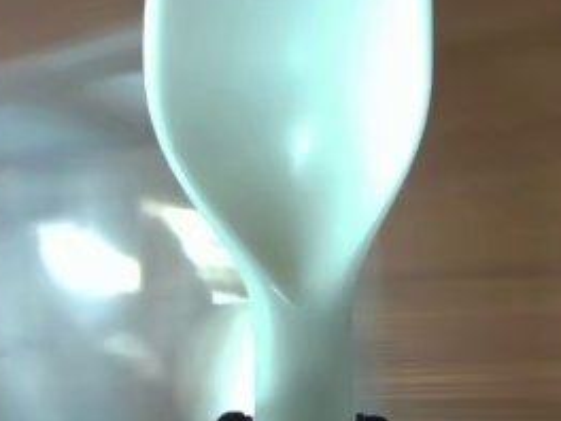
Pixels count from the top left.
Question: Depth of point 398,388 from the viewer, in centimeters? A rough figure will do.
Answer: Approx. 29 centimeters

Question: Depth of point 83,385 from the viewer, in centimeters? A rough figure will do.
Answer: Approx. 35 centimeters

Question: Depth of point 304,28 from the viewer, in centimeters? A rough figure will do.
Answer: Approx. 10 centimeters

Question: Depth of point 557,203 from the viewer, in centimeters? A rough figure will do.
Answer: Approx. 27 centimeters

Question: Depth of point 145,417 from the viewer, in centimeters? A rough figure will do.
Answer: Approx. 34 centimeters

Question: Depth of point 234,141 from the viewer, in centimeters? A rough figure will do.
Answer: Approx. 10 centimeters

